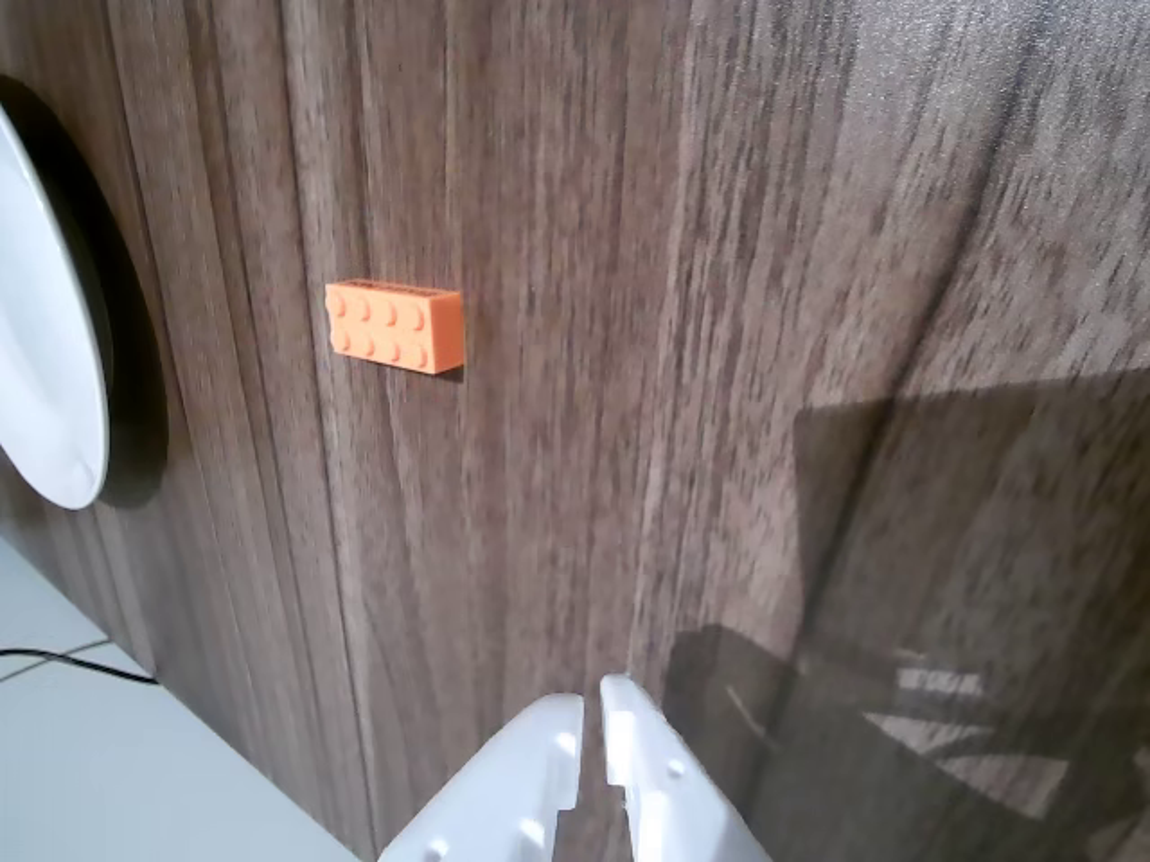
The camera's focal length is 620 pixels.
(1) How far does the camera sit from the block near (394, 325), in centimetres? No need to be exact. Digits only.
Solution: 14
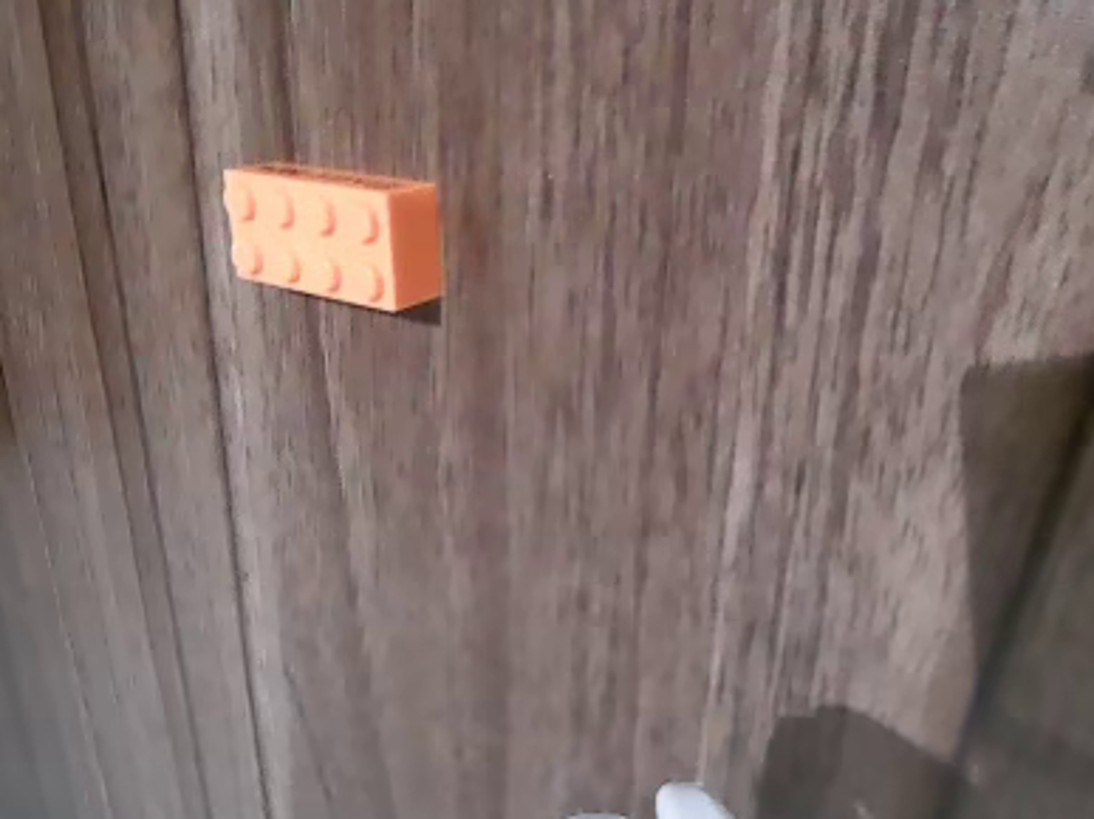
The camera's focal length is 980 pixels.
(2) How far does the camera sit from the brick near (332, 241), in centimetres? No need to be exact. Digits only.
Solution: 14
